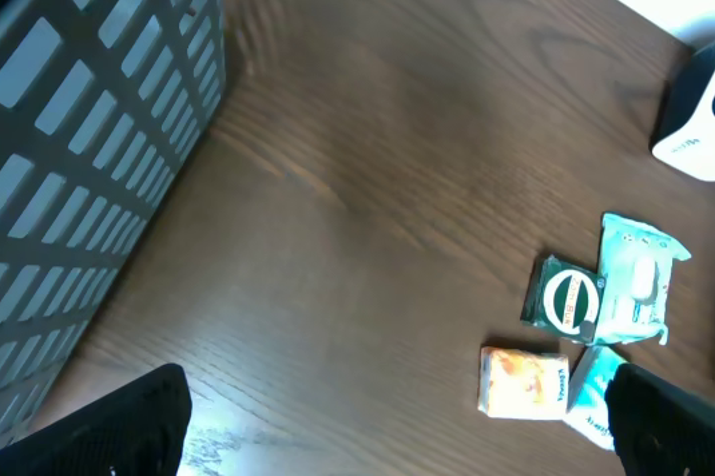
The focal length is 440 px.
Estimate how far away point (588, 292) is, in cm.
38.7
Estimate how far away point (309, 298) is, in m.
0.354
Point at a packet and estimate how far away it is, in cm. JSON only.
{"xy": [639, 250], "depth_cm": 40.9}
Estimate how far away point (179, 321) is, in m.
0.329
